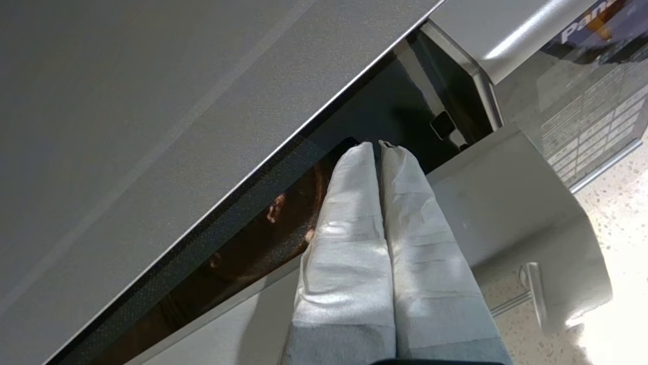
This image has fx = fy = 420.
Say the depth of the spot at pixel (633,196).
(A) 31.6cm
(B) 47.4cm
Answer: (A) 31.6cm
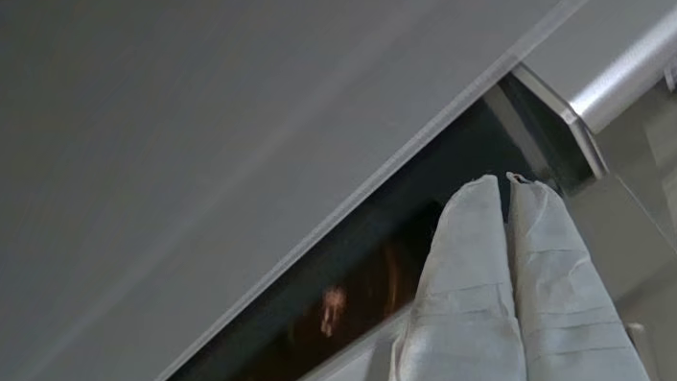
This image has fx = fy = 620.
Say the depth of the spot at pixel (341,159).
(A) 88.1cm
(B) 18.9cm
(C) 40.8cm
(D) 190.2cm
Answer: (B) 18.9cm
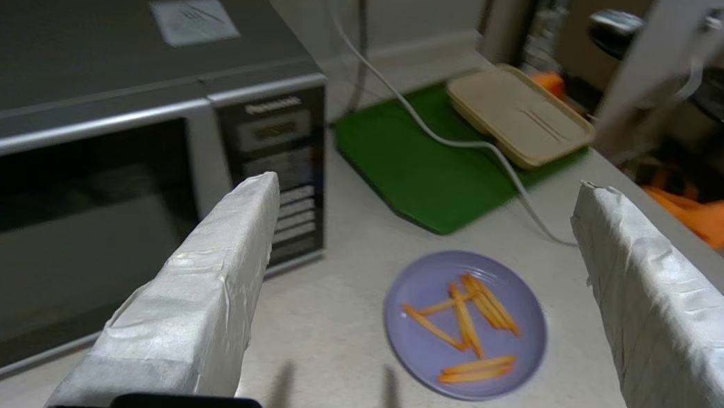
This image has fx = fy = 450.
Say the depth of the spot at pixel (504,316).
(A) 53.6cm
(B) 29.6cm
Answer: (A) 53.6cm
